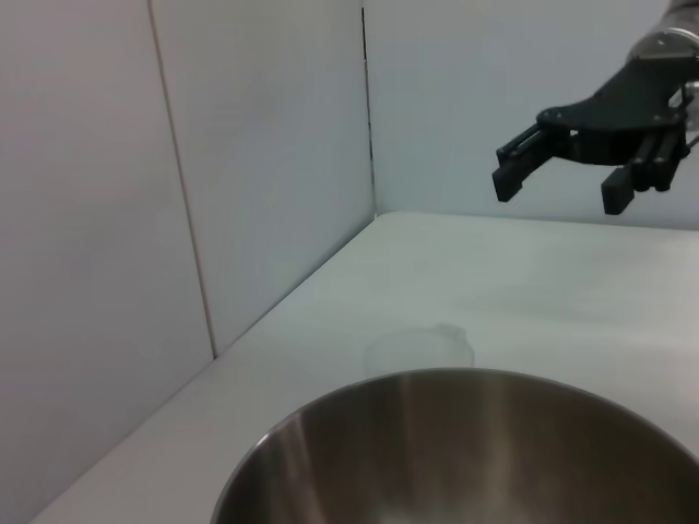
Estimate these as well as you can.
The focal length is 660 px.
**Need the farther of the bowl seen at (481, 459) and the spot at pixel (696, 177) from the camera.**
The spot at pixel (696, 177).

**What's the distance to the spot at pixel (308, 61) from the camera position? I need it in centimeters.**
68.7cm.

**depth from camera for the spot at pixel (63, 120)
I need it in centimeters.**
41.1cm.

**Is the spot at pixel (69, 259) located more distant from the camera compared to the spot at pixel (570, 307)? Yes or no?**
No.

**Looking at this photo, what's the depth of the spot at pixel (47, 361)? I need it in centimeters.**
42.1cm.

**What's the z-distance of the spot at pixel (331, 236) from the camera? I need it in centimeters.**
78.0cm.

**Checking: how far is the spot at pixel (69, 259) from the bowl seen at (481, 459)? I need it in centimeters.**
28.0cm.

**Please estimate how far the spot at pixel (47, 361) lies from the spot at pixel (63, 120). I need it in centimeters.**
15.0cm.

